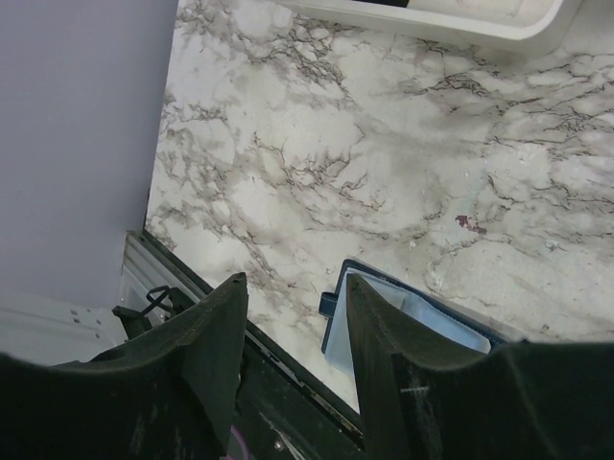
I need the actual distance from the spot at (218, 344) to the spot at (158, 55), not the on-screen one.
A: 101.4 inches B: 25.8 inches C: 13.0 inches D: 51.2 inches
B
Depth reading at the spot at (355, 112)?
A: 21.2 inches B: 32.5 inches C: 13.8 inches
C
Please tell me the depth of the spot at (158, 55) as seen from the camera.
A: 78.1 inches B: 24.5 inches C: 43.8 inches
B
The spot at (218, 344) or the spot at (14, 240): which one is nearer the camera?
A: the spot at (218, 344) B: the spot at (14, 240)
A
